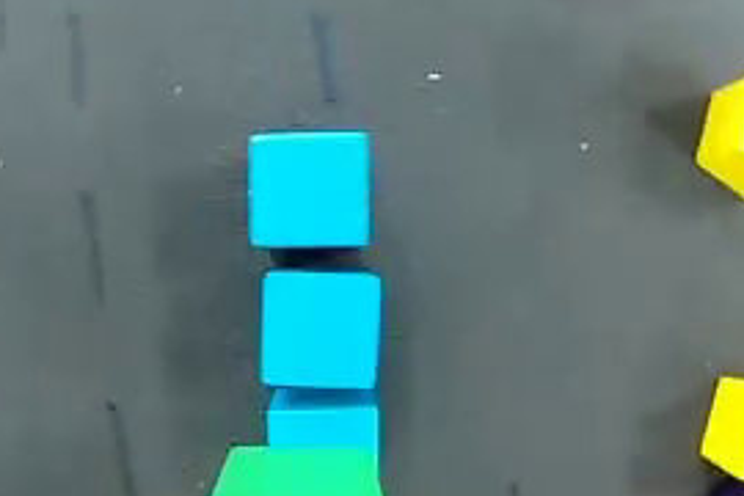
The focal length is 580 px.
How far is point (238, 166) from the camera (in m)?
0.180
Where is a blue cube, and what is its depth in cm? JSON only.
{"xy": [304, 174], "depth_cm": 14.9}
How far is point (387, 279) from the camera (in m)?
0.178
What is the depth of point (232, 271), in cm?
18.2
